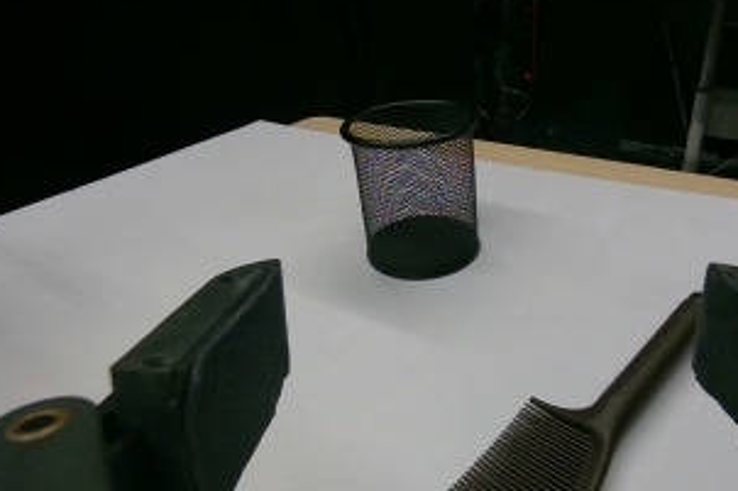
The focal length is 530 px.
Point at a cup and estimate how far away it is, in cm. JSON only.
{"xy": [414, 189], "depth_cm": 32.7}
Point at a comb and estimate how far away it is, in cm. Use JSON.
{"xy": [560, 445], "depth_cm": 22.8}
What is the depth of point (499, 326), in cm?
31.2
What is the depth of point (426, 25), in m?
1.75
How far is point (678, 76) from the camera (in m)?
1.76
